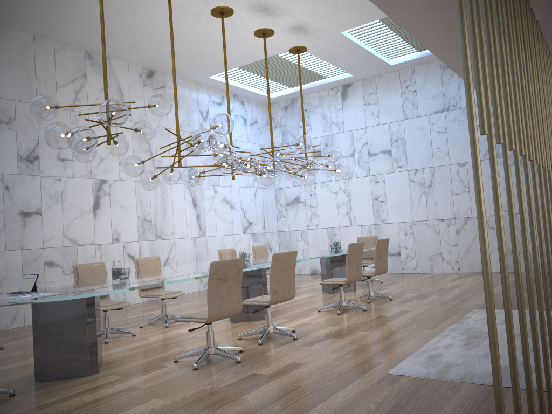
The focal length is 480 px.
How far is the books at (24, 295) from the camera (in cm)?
413.8
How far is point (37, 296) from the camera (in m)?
4.019
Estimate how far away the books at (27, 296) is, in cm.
407.4
